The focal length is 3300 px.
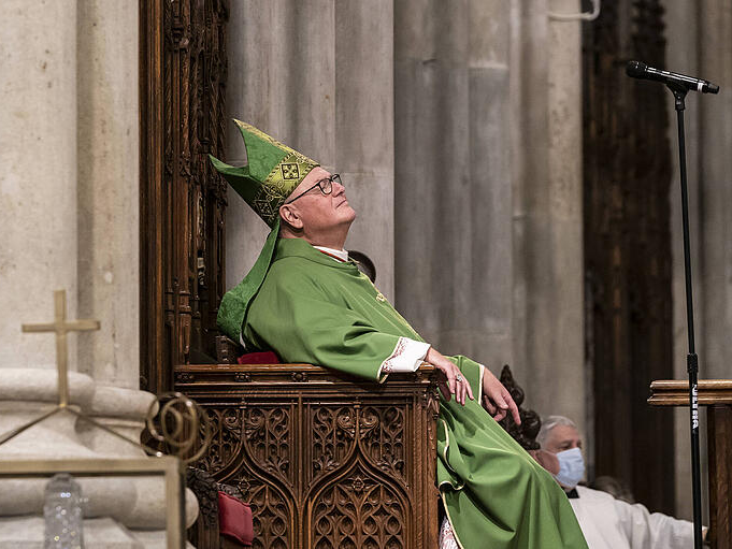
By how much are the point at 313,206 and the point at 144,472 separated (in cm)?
517

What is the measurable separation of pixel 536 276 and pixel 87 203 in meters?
10.3

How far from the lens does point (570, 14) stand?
18985 millimetres

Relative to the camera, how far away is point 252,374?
10.1m

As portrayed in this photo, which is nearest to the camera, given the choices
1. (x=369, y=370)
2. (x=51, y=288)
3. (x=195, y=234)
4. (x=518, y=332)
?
(x=51, y=288)

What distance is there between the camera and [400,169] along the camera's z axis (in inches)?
678

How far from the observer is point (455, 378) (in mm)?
10005

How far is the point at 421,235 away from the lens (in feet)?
56.3

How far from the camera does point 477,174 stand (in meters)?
17.4

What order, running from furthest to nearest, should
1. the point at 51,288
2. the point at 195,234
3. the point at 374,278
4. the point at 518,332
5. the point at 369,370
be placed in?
the point at 518,332, the point at 374,278, the point at 195,234, the point at 369,370, the point at 51,288

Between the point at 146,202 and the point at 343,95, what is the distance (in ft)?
18.4

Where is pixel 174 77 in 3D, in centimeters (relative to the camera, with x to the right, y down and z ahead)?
(-65, -67, 1128)

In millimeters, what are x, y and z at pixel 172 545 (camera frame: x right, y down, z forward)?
(-360, 504, 6150)

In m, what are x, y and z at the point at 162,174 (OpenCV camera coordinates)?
(-0.66, -0.32, 10.74)

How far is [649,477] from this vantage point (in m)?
20.4

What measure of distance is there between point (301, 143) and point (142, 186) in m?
4.41

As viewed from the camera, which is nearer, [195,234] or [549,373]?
[195,234]

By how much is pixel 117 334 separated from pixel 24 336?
76 cm

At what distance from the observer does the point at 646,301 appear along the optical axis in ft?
68.1

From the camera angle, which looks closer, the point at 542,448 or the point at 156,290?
the point at 156,290

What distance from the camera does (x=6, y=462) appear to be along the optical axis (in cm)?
614

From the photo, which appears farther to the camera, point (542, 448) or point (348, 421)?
point (542, 448)

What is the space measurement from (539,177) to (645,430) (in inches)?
94.0
